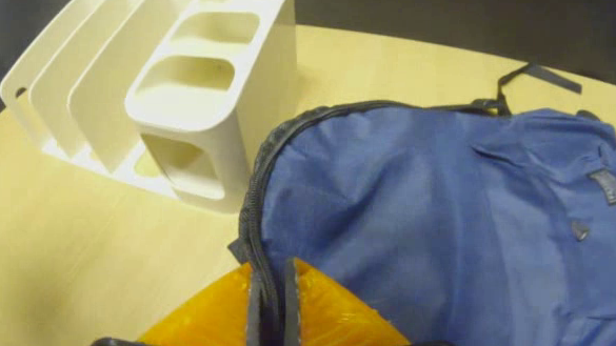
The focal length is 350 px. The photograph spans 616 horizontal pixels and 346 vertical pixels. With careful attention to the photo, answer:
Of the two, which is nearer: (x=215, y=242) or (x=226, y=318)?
(x=226, y=318)

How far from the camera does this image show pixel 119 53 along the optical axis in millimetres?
349

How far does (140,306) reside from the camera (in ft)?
1.007

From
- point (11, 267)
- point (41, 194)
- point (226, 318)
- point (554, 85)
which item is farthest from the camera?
point (554, 85)

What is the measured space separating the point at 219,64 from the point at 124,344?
0.336 metres

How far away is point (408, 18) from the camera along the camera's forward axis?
1.835 ft

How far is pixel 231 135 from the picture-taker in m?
0.275

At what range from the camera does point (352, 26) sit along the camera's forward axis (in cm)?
62.2

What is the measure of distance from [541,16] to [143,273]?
72.4 cm

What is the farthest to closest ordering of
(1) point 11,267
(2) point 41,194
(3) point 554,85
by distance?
(3) point 554,85 > (2) point 41,194 > (1) point 11,267

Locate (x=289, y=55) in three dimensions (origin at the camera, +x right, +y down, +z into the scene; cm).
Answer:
(-2.1, -16.6, 40.7)

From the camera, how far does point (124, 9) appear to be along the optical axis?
40.5 cm

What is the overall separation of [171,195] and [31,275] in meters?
0.236

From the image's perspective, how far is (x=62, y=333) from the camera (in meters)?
0.276

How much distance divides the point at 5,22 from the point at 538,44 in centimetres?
127.0

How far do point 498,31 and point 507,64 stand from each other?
71mm

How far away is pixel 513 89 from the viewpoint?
488 mm

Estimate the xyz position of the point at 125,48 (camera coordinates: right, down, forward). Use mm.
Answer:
(-220, -170, 356)

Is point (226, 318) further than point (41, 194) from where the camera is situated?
No

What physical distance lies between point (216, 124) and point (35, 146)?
44.3cm

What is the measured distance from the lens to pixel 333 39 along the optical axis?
61.9 cm

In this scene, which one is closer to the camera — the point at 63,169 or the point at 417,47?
the point at 63,169

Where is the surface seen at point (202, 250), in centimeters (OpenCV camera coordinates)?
(-11.0, 9.5, 35.0)
